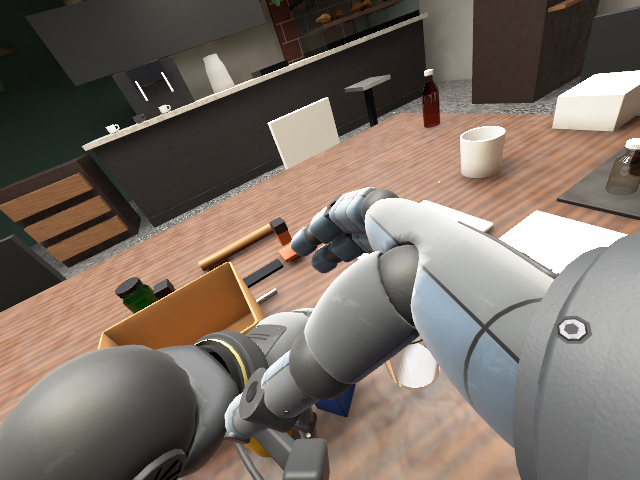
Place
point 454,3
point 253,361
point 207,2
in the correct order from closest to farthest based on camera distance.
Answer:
1. point 253,361
2. point 207,2
3. point 454,3

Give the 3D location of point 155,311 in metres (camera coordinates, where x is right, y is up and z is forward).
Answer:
(-0.248, -0.108, 0.405)

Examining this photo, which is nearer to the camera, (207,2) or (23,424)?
(23,424)

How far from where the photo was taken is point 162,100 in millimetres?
3044

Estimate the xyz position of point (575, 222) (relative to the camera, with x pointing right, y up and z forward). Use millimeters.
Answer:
(403, 28, 422)

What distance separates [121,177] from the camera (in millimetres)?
2937

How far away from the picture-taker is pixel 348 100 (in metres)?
3.838

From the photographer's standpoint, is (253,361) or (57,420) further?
(253,361)

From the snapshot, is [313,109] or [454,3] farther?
[454,3]

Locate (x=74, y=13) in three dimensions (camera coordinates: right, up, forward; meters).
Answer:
(-2.640, 2.436, 2.881)

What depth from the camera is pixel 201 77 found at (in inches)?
180.67

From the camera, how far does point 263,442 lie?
0.147 m

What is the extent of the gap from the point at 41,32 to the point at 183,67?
1.860 m

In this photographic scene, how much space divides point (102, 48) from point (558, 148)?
439.5 cm

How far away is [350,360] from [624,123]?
0.926 metres

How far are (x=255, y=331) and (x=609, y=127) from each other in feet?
2.850

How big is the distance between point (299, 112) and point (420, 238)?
166.7cm

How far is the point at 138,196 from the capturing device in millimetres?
3080

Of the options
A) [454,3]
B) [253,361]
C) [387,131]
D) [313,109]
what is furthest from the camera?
[454,3]

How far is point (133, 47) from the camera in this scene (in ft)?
10.485

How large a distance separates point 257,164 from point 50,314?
3.104 metres

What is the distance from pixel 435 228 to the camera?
73 mm

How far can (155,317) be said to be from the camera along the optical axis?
40.8cm
